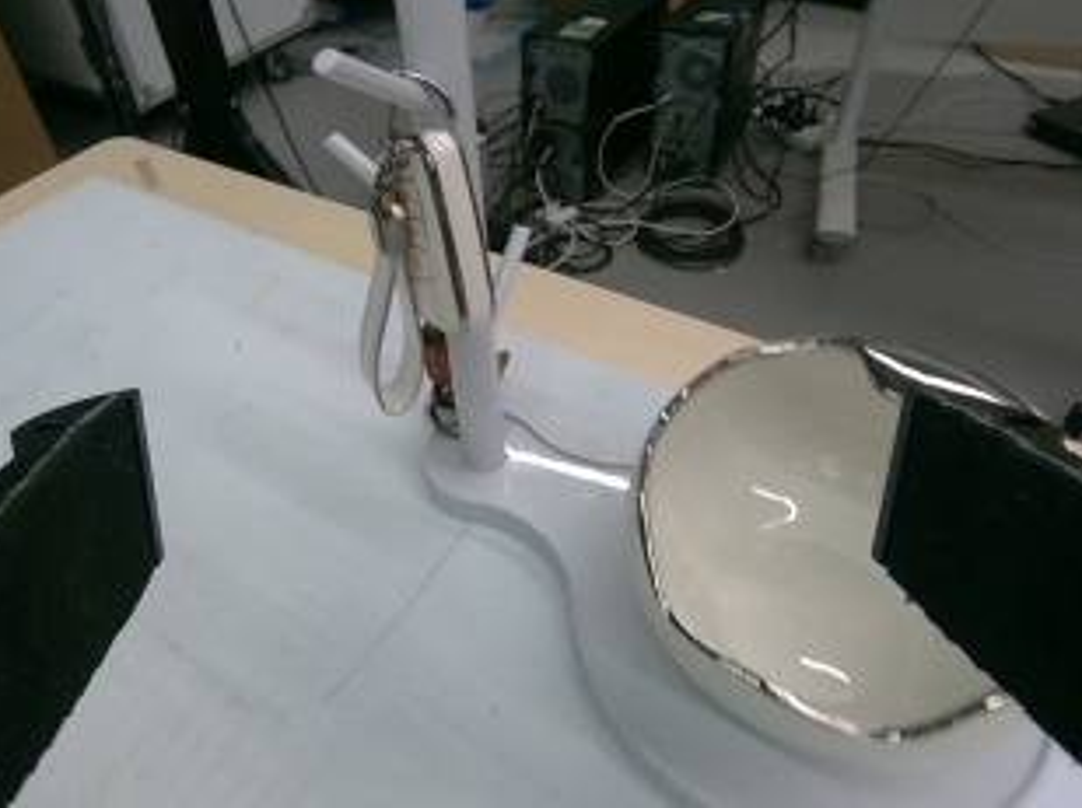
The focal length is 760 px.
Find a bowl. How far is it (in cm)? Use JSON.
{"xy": [786, 624], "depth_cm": 27.0}
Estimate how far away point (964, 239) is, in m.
1.468
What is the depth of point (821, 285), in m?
1.415
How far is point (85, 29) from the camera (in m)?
1.184
